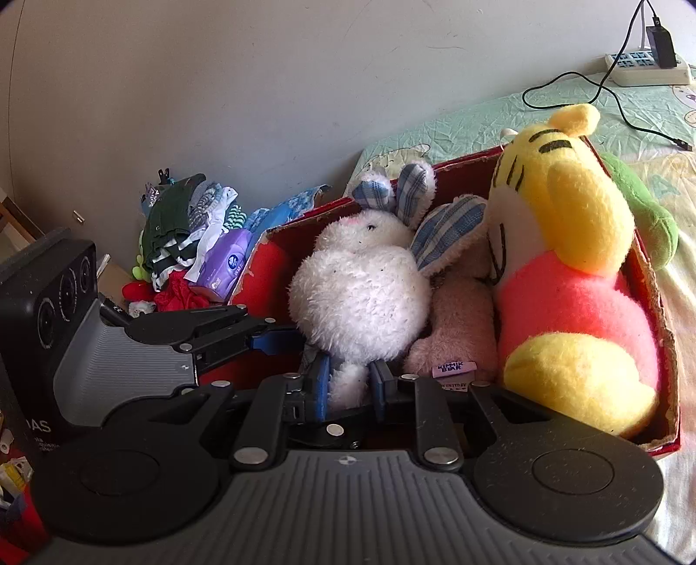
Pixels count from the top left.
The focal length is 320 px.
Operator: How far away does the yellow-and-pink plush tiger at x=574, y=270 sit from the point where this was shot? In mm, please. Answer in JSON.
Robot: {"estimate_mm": 105}
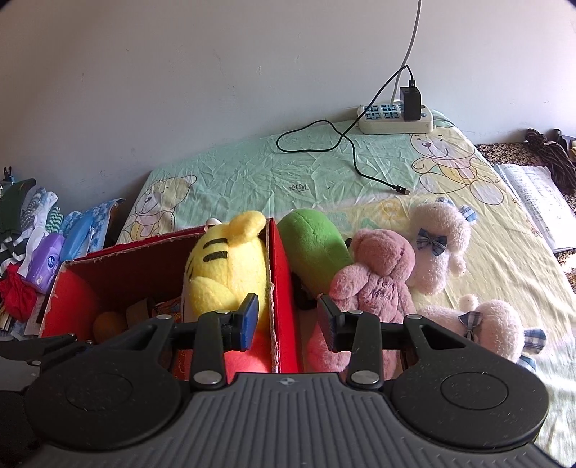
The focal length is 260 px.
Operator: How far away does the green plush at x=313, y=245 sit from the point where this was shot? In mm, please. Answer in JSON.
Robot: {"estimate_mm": 294}
